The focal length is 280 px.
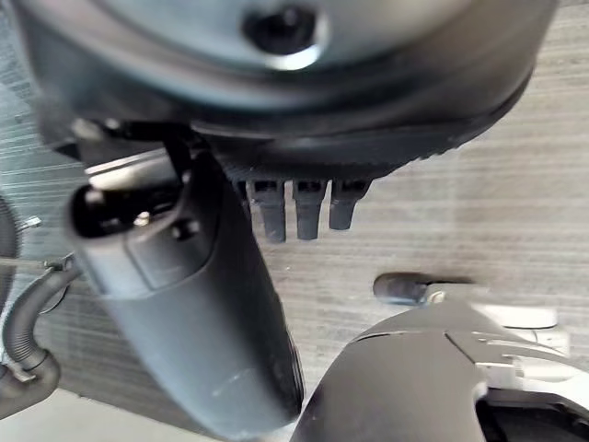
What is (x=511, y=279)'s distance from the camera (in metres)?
0.528

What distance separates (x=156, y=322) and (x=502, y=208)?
2.079ft

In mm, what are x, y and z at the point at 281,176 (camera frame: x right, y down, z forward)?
(-4, -15, 77)

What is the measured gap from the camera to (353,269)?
0.616 metres

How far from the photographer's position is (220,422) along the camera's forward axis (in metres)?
0.065

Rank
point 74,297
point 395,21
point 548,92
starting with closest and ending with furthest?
point 395,21 → point 548,92 → point 74,297

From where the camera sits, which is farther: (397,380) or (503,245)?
(503,245)

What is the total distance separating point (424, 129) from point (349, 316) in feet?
2.027

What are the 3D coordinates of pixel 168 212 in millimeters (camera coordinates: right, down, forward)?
(-21, -3, 48)

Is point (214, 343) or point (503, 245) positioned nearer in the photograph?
point (214, 343)

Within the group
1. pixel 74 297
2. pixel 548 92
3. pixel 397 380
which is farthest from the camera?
pixel 74 297

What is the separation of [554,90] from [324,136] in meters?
0.670

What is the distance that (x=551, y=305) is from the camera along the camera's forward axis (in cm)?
50.8

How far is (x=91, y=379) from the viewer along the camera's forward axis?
892mm

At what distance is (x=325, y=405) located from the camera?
0.067 metres

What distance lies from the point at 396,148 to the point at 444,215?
1.839ft

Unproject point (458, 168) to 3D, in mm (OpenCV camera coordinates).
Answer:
(320, -122, 541)

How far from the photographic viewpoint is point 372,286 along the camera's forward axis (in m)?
0.603

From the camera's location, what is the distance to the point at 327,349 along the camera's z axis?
66.1cm

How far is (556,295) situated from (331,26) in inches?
26.69

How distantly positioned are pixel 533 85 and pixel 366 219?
1.243 feet

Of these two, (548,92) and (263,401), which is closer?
(263,401)

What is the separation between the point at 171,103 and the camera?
4.8 cm
